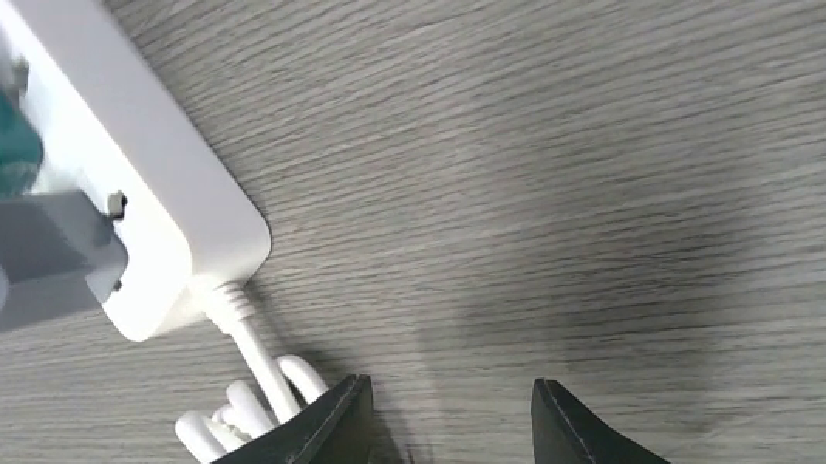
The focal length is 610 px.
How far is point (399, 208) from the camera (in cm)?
16.6
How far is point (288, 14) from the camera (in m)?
0.16
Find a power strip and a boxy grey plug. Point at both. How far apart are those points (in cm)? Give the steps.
Power strip: pixel (119, 139), depth ~ 16.9 cm
Boxy grey plug: pixel (44, 257), depth ~ 15.8 cm
Offset across the image ~ 3.7 cm
Depth offset = 16.9 - 15.8 = 1.1 cm
Straight-line distance = sqrt(offset across the image**2 + depth offset**2) = sqrt(3.7**2 + 1.1**2) = 3.9 cm
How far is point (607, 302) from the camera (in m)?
0.15
